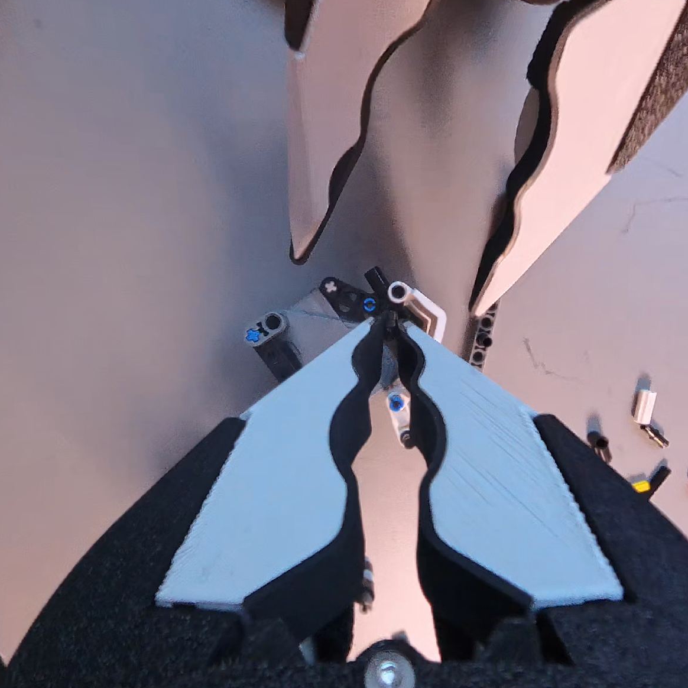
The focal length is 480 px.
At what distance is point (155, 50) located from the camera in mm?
209

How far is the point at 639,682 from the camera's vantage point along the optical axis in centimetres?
4.9

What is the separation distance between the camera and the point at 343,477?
8.1 centimetres

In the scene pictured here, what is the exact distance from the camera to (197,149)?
21.4cm

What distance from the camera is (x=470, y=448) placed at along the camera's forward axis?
8.5cm

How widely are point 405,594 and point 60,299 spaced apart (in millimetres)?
216

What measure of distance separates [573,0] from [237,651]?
0.511 feet

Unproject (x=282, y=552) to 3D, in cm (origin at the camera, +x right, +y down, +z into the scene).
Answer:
(-0.8, 3.1, 6.9)

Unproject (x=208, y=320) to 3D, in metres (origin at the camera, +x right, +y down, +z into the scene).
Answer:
(-0.058, -0.009, 0.223)

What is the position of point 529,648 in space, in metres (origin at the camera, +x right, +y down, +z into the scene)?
(0.023, 0.037, 0.053)

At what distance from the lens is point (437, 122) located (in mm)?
209

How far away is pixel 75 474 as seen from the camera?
0.770 feet

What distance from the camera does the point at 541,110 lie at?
0.134 meters

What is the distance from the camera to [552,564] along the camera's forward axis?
0.207 ft
